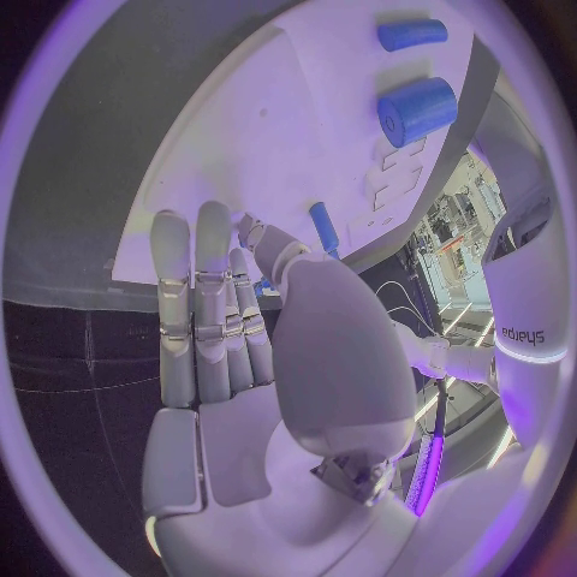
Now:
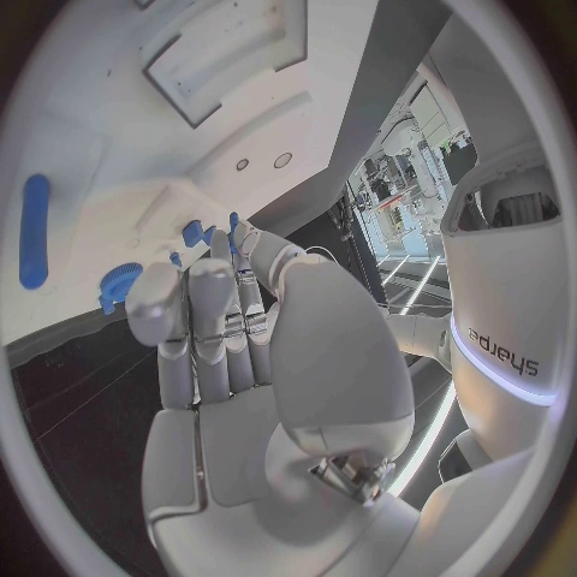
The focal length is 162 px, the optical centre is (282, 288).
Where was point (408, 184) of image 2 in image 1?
[468, 224]
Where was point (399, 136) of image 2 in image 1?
[457, 174]
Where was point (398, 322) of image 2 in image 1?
[454, 352]
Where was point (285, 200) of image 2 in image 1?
[375, 243]
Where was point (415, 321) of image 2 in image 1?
[470, 350]
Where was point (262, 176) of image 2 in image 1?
[373, 227]
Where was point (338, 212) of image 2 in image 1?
[404, 254]
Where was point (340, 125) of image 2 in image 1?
[416, 197]
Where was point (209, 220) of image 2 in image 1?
[338, 250]
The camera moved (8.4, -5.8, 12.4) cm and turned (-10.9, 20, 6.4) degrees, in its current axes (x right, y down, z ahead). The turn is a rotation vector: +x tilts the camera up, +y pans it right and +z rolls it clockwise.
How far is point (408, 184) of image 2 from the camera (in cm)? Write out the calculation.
In image 1: (468, 224)
Lens distortion: too large to triangulate
Estimated depth ≈ 222.2 cm
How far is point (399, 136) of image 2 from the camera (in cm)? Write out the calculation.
In image 1: (457, 174)
Lens distortion: too large to triangulate
Estimated depth ≈ 152.9 cm
